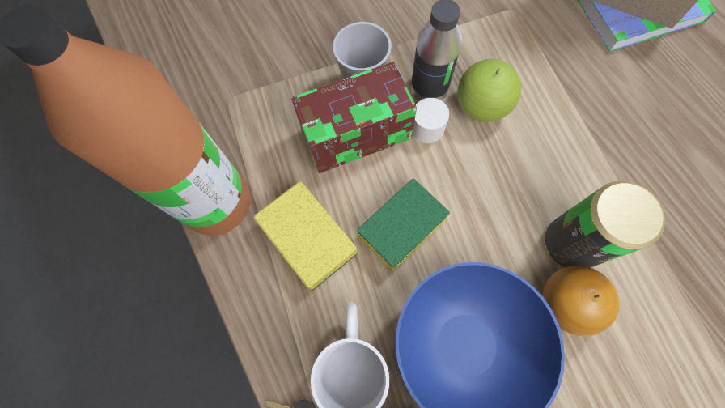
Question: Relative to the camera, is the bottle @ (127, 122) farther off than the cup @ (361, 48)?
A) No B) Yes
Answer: A

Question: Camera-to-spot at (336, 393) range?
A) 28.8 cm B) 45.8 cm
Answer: B

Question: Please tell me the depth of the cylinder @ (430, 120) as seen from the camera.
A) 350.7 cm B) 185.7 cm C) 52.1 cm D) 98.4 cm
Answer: C

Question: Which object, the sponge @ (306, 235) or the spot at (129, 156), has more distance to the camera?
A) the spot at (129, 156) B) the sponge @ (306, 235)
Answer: B

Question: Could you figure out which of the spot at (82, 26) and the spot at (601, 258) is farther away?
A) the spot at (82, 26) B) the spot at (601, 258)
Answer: A

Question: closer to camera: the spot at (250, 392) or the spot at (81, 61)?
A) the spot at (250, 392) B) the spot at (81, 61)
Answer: B

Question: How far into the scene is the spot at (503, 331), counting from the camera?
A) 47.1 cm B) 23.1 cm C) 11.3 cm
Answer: A

